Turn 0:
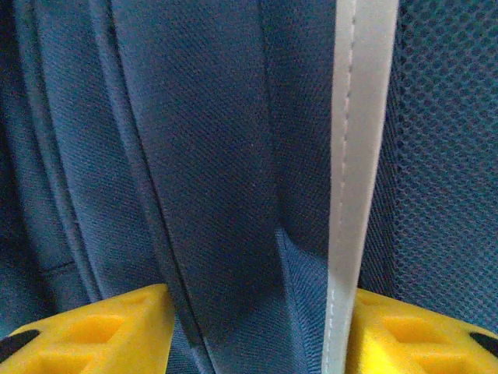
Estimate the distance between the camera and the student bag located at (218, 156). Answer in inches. 3.0 inches
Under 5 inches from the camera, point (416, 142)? Yep
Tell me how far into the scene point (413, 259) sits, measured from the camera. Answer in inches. 3.0 inches
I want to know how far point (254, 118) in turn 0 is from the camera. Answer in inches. 3.0 inches
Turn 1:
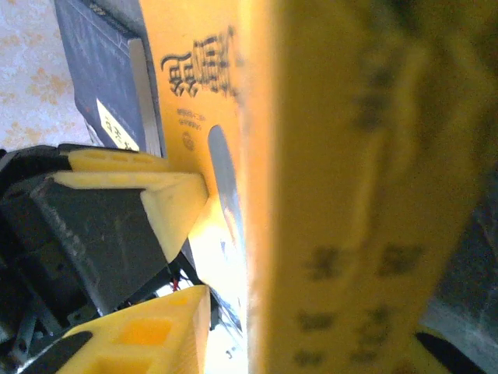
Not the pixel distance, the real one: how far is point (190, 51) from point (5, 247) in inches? 3.8 inches
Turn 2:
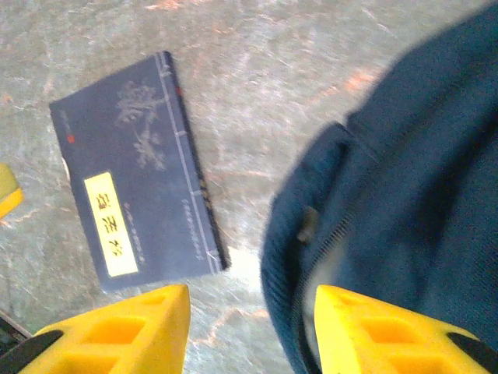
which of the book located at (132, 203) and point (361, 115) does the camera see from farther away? The book located at (132, 203)
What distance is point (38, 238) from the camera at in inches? 13.6 inches
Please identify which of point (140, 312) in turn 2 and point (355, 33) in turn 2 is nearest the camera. Point (140, 312) in turn 2
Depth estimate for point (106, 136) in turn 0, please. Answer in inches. 3.1 inches
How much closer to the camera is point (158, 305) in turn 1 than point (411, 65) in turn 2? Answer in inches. 2.1 inches
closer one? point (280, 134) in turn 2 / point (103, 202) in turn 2 Point (280, 134) in turn 2
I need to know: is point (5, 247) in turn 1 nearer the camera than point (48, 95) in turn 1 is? Yep
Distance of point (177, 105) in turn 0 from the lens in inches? 2.8 inches
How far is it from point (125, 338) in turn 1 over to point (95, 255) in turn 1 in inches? 2.3 inches
